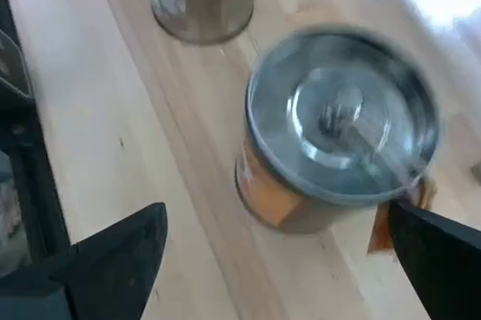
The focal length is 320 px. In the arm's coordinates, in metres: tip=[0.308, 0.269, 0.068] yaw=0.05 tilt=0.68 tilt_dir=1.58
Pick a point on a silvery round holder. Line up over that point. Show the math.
Silvery round holder: at (203, 18)
Going straight down, the gripper lands at: (268, 241)
Error right in the picture ≈ -0.045 m
Error up in the picture ≈ 0.144 m
Picture right, in the arm's axes = (cos(yaw), sin(yaw)) = (cos(0.05), sin(0.05)) = (0.999, 0.050)
Picture up, in the arm's axes = (-sin(yaw), cos(yaw)) = (-0.050, 0.999)
Move = error right × picture right + error up × picture up = -0.045 × (0.999, 0.050) + 0.144 × (-0.050, 0.999) = (-0.052, 0.142) m
New position = tip + move = (0.308, 0.269) + (-0.052, 0.142) = (0.256, 0.411) m
Length of the move = √((-0.052)² + 0.142²) = 0.151 m
Lined up before the move (within 0.02 m)? 0.151 ≥ 0.02, so no
